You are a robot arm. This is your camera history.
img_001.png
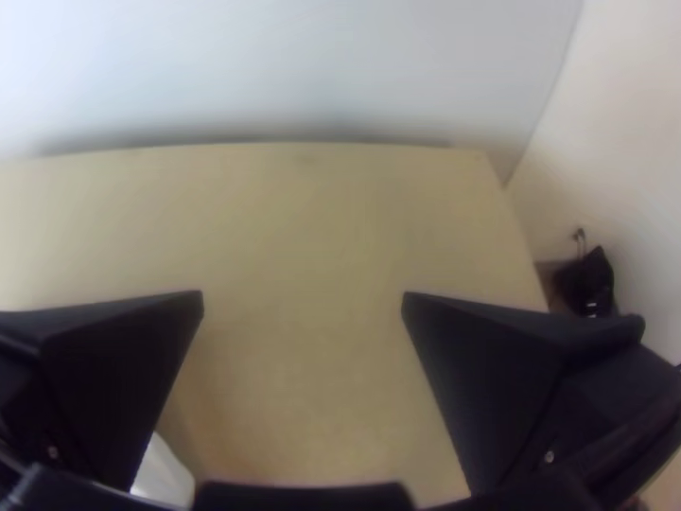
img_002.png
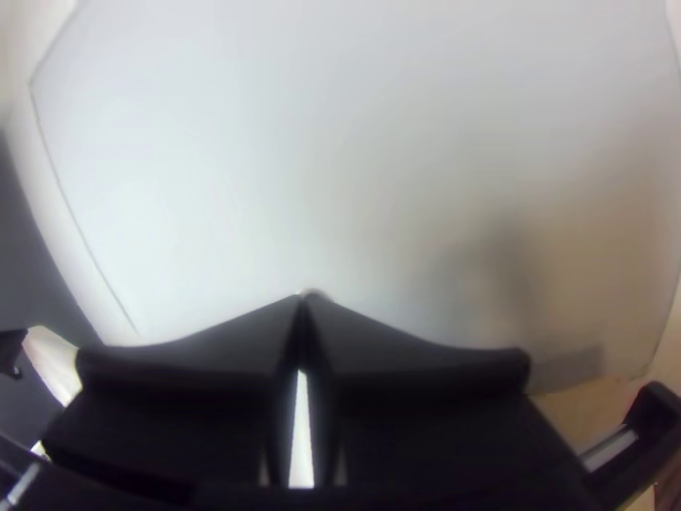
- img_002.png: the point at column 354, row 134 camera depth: 52.9 centimeters.
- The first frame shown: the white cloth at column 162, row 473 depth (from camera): 22.7 centimeters.
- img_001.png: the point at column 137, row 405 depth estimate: 6.3 centimeters.
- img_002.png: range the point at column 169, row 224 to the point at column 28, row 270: 124.5 centimeters.
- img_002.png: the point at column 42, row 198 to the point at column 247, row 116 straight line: 128.2 centimeters.
